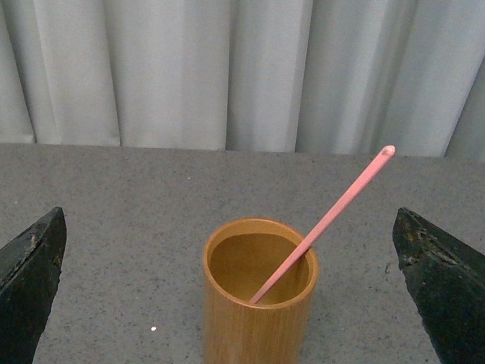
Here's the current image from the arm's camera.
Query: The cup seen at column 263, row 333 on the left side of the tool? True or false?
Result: False
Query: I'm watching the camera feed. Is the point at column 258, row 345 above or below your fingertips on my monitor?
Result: Below
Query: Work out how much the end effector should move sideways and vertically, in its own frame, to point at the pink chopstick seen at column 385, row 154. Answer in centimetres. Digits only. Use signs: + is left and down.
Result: -11.5, 6.9
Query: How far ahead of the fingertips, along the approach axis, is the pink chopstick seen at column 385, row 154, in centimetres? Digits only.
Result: 13.2
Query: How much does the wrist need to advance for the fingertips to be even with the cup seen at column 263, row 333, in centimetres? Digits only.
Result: 8.8
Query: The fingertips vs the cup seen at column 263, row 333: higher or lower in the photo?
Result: Higher
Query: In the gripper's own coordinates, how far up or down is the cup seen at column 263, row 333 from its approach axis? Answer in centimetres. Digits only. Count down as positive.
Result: 18.6
